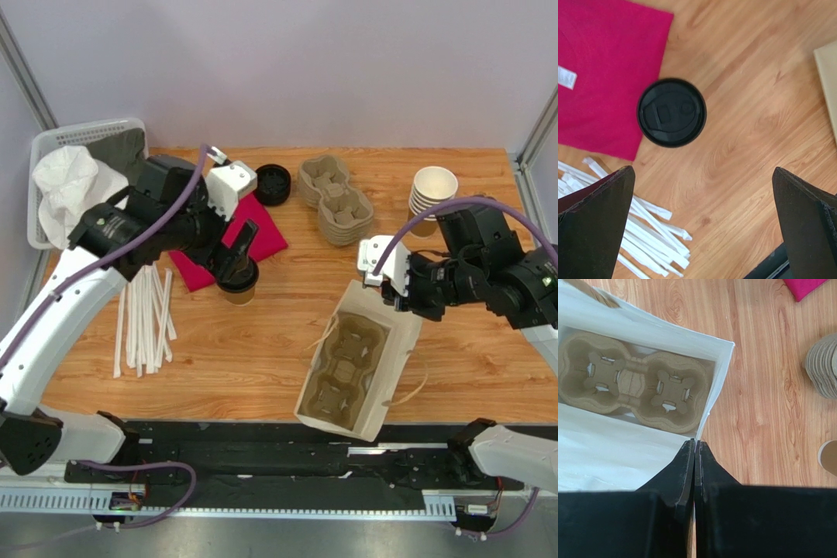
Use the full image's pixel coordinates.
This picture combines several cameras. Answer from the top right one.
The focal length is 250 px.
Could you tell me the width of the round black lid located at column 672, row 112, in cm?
8.4 cm
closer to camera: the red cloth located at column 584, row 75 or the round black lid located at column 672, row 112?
the round black lid
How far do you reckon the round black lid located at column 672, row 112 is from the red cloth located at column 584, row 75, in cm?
18.4 cm
